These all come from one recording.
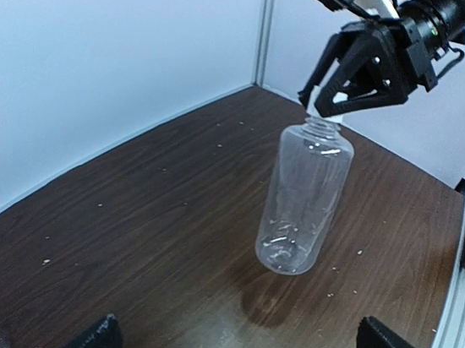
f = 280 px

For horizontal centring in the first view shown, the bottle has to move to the left.
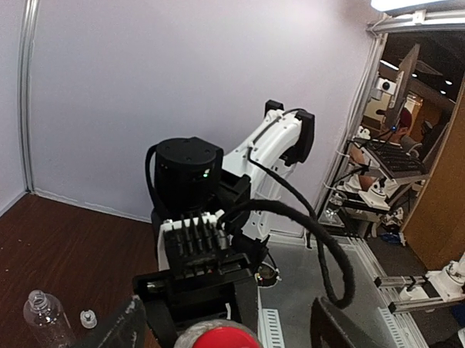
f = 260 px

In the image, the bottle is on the left.
